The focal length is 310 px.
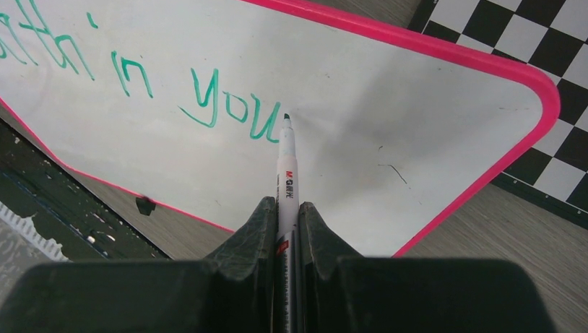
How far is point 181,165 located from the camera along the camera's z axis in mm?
286

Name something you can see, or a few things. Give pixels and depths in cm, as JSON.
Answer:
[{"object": "white marker", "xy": [287, 176], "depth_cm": 14.4}, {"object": "whiteboard", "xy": [397, 100], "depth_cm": 15.8}]

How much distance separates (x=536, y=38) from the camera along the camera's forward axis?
0.310 metres

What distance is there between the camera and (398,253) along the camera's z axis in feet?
0.899

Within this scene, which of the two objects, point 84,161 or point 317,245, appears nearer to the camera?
point 317,245

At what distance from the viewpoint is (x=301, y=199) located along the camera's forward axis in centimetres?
25.6

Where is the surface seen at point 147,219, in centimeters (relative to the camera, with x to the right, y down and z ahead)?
(-20.4, 7.5, 43.5)

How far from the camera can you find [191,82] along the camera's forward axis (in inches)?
7.80

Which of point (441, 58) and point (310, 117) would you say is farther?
point (310, 117)

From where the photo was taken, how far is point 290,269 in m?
0.103

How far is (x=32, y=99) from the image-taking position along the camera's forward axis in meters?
0.282

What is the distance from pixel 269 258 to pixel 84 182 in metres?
0.459

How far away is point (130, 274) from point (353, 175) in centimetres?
18.9

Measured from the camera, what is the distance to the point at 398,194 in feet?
0.703

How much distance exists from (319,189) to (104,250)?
0.381 meters

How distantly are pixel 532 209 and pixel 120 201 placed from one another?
1.720 feet

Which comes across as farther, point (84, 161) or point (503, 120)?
point (84, 161)

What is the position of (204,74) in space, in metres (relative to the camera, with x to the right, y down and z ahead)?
(-0.054, -0.055, 0.189)
